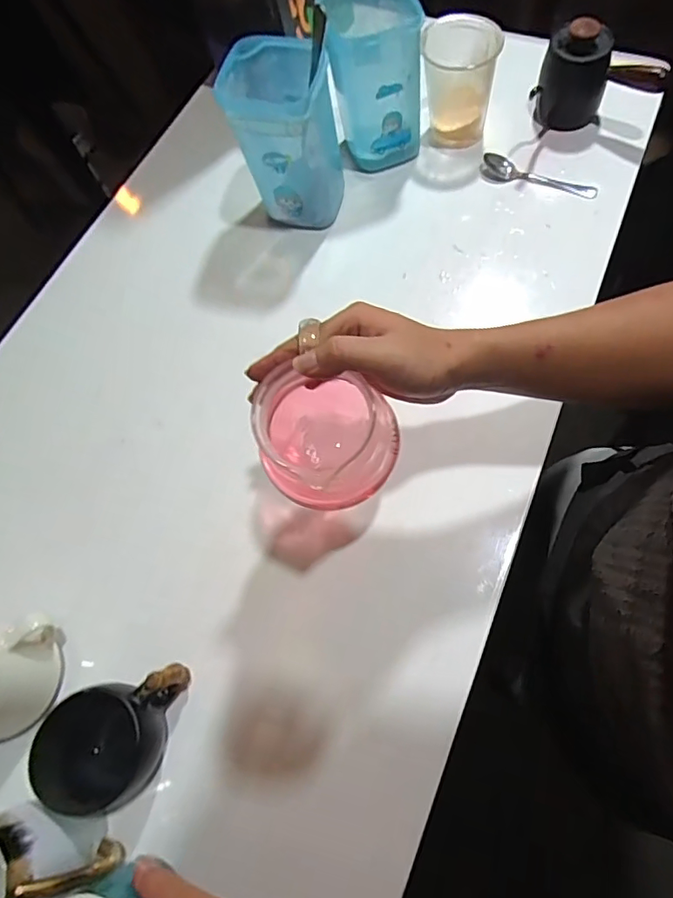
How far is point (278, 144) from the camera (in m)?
0.500
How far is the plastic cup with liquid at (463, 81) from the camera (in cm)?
60.3
